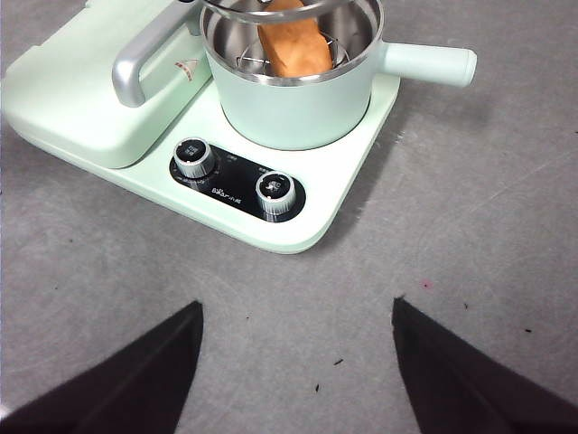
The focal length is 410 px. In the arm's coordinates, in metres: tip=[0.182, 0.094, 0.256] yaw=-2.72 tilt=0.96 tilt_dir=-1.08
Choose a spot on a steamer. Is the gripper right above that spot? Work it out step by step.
Steamer: at (298, 100)
Spot straight below the gripper: (323, 422)
Gap right in the picture ≈ -0.010 m
Gap up in the picture ≈ 0.218 m
Picture right, in the arm's axes = (cos(yaw), sin(yaw)) = (cos(-2.72), sin(-2.72)) = (-0.912, -0.409)
Picture up, in the arm's axes = (-sin(yaw), cos(yaw)) = (0.409, -0.912)
Move = gap right × picture right + gap up × picture up = -0.010 × (-0.912, -0.409) + 0.218 × (0.409, -0.912) = (0.098, -0.195) m
New position = tip + move = (0.182, 0.094) + (0.098, -0.195) = (0.280, -0.101) m
Distance to move = √(0.098² + (-0.195)²) = 0.218 m
Lined up (within 0.02 m)? 0.218 ≥ 0.02, so no
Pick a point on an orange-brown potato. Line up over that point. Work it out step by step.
Orange-brown potato: at (291, 43)
Spot straight below the gripper: (323, 422)
Gap right in the picture ≈ -0.014 m
Gap up in the picture ≈ 0.268 m
Picture right, in the arm's axes = (cos(yaw), sin(yaw)) = (cos(-2.72), sin(-2.72)) = (-0.912, -0.409)
Picture up, in the arm's axes = (-sin(yaw), cos(yaw)) = (0.409, -0.912)
Move = gap right × picture right + gap up × picture up = -0.014 × (-0.912, -0.409) + 0.268 × (0.409, -0.912) = (0.122, -0.239) m
New position = tip + move = (0.182, 0.094) + (0.122, -0.239) = (0.304, -0.145) m
Distance to move = √(0.122² + (-0.239)²) = 0.268 m
Lined up before moving (within 0.02 m)? 0.268 ≥ 0.02, so no
